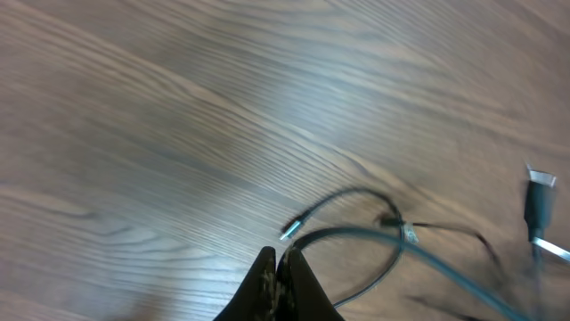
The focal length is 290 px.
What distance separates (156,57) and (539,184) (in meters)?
0.453

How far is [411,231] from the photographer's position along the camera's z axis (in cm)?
34.2

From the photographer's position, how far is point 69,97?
266mm

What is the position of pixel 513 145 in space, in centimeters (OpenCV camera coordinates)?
(26.4, -1.8, 33.2)

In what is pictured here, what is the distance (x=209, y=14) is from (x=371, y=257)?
313 mm

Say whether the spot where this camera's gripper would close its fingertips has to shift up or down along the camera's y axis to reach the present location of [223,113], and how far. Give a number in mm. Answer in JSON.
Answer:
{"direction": "up", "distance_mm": 80}

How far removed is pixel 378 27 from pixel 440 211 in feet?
0.721

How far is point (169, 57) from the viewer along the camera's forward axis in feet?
0.882

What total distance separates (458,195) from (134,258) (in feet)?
1.219

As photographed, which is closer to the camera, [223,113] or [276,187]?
[223,113]

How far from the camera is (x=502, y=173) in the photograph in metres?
0.339

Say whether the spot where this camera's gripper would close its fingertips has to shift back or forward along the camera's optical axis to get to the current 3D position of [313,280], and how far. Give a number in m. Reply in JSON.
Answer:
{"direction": "back", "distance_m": 0.025}

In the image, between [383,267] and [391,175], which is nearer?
[391,175]

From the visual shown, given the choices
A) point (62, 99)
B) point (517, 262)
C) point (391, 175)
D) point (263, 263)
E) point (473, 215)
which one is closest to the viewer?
point (263, 263)

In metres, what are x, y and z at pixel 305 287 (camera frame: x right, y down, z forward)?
(0.004, 0.029, 0.067)

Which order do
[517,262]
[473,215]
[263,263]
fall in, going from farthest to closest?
[517,262]
[473,215]
[263,263]

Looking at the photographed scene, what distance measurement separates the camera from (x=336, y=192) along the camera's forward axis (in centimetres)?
31.9

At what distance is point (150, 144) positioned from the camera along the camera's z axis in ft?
0.933

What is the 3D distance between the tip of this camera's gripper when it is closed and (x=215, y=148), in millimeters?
215

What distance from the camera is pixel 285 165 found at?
30.5 centimetres

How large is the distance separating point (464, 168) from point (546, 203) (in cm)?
12.8

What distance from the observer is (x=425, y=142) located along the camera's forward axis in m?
0.318

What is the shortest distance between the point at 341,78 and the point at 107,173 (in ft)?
0.828

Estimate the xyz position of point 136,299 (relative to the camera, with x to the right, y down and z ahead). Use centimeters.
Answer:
(-16.7, 15.4, 32.0)

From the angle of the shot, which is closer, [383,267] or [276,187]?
[276,187]

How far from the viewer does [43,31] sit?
25.2 cm

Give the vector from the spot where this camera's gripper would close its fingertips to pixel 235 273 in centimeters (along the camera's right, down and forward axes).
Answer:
(-5.6, 9.3, 23.2)
